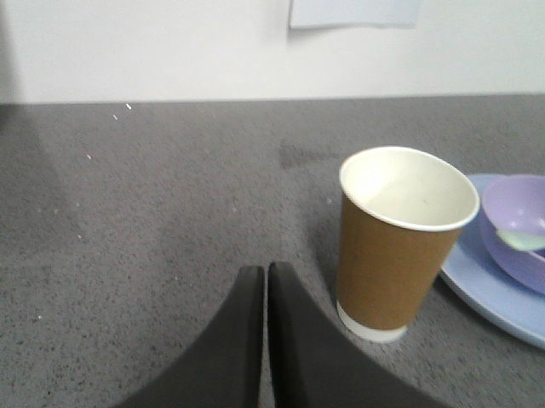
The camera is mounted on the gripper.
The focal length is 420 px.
For this image, is the point at [473, 115] less than 18 inches away from the camera? Answer yes or no.

No.

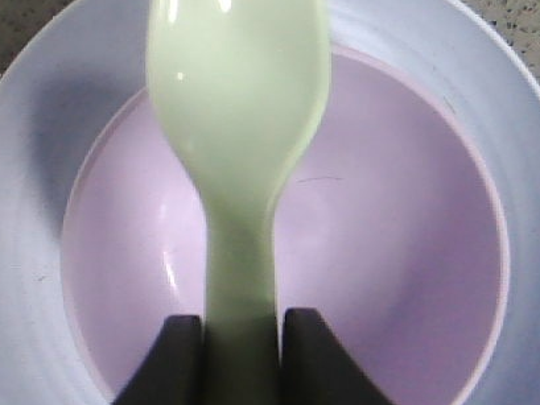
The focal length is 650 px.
For this image, is the point at [333, 339] less than 9 inches away from the camera? Answer yes or no.

Yes.

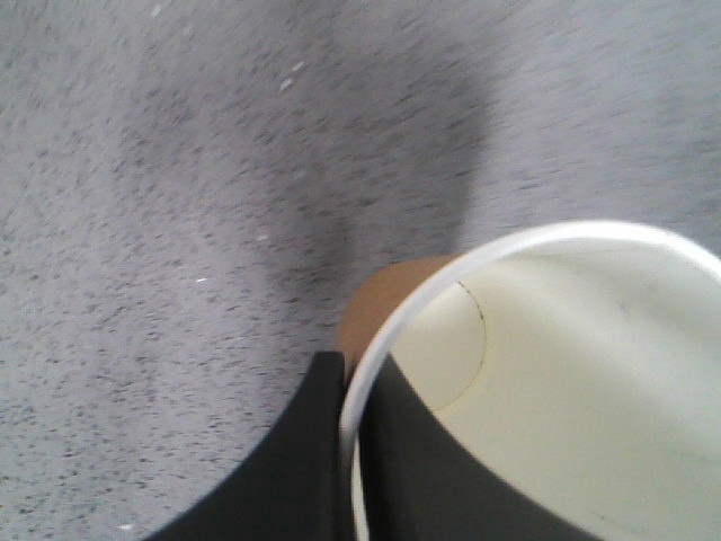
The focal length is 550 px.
For this image, is the point at [386, 203] less than 20 inches away from the camera? Answer yes or no.

Yes.

